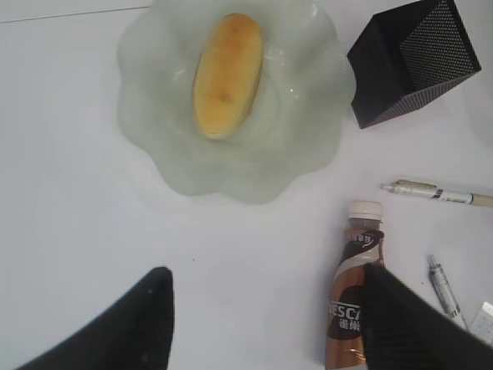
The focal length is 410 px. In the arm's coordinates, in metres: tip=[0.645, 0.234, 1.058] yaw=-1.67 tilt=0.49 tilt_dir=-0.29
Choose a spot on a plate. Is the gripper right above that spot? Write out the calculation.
Plate: at (288, 138)
Going straight down, the gripper lands at: (232, 251)
Error right in the image ≈ 0.054 m
Error up in the image ≈ 0.115 m
Image right, in the arm's axes = (cos(yaw), sin(yaw)) = (cos(-1.67), sin(-1.67)) = (-0.099, -0.995)
Image up, in the arm's axes = (-sin(yaw), cos(yaw)) = (0.995, -0.099)
Move = error right · image right + error up · image up = 0.054 · (-0.099, -0.995) + 0.115 · (0.995, -0.099) = (0.109, -0.065) m
Target = tip + move = (0.645, 0.234) + (0.109, -0.065) = (0.754, 0.169) m
Length of the move = √(0.109² + (-0.065)²) = 0.127 m
Lined up (within 0.02 m)? 0.127 ≥ 0.02, so no
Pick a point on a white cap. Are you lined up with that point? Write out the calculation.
White cap: at (362, 209)
Going straight down, the gripper lands at: (232, 251)
Error right in the image ≈ 0.119 m
Error up in the image ≈ 0.042 m
Image right, in the arm's axes = (cos(yaw), sin(yaw)) = (cos(-1.67), sin(-1.67)) = (-0.099, -0.995)
Image up, in the arm's axes = (-sin(yaw), cos(yaw)) = (0.995, -0.099)
Move = error right · image right + error up · image up = 0.119 · (-0.099, -0.995) + 0.042 · (0.995, -0.099) = (0.030, -0.123) m
Target = tip + move = (0.645, 0.234) + (0.030, -0.123) = (0.675, 0.111) m
Length of the move = √(0.030² + (-0.123)²) = 0.127 m
Lined up (within 0.02 m)? 0.127 ≥ 0.02, so no
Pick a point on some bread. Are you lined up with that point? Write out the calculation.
Bread: at (227, 81)
Going straight down, the gripper lands at: (232, 251)
Error right in the image ≈ -0.010 m
Error up in the image ≈ 0.150 m
Image right, in the arm's axes = (cos(yaw), sin(yaw)) = (cos(-1.67), sin(-1.67)) = (-0.099, -0.995)
Image up, in the arm's axes = (-sin(yaw), cos(yaw)) = (0.995, -0.099)
Move = error right · image right + error up · image up = -0.010 · (-0.099, -0.995) + 0.150 · (0.995, -0.099) = (0.150, -0.005) m
Target = tip + move = (0.645, 0.234) + (0.150, -0.005) = (0.795, 0.229) m
Length of the move = √(0.150² + (-0.005)²) = 0.150 m
Lined up (within 0.02 m)? 0.150 ≥ 0.02, so no
